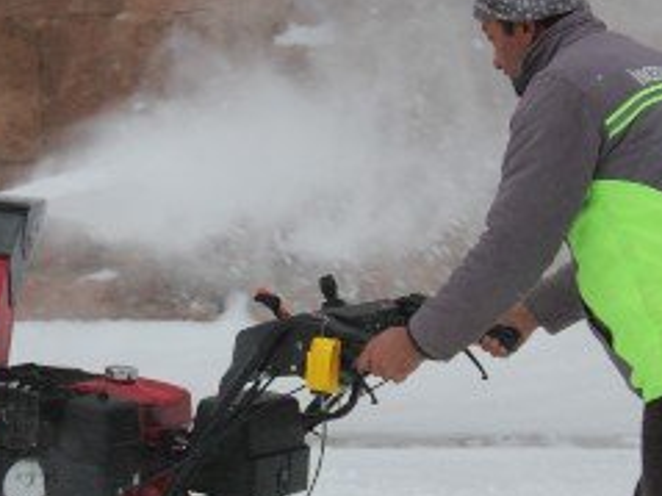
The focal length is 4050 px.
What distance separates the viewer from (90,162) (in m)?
14.2

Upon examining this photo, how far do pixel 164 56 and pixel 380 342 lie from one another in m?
6.64

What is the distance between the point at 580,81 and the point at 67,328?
6.91 meters

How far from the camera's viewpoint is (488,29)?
791 centimetres

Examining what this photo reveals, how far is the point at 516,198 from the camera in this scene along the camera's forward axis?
735cm

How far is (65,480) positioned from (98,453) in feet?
0.38

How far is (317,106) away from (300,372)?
626 centimetres

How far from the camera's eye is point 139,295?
14.3 metres

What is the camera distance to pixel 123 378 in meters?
8.38

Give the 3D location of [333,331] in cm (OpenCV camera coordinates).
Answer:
(1, 16, 786)

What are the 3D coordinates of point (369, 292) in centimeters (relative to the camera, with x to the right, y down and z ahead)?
(14, 16, 1423)

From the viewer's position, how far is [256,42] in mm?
14156

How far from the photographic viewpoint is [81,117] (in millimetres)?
14177

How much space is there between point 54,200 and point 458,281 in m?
6.90

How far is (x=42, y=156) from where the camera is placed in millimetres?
14226

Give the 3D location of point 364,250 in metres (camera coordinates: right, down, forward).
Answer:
(0.12, 0.01, 14.24)

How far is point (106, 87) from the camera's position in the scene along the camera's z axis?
1420 cm
